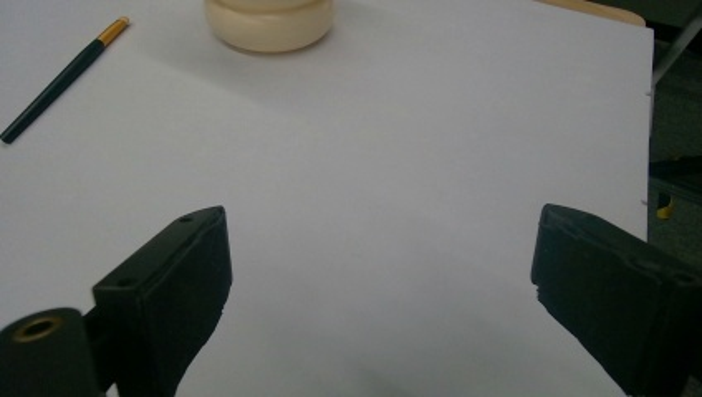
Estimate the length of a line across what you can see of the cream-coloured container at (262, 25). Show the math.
Physical span ≈ 8.8 cm
Edges: (212, 26), (330, 26)
Apparent span = 330 - 212 = 118 px
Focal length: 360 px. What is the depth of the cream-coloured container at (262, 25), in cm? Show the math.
Distance = focal length · physical span / apparent span = 360 · 8.8 / 118 = 26.8 cm
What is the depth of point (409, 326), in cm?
15.3
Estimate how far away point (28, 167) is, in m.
0.20
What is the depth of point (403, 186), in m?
0.20
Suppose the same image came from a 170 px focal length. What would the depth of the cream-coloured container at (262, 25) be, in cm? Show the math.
Distance = focal length · physical span / apparent span = 170 · 8.8 / 118 = 12.7 cm
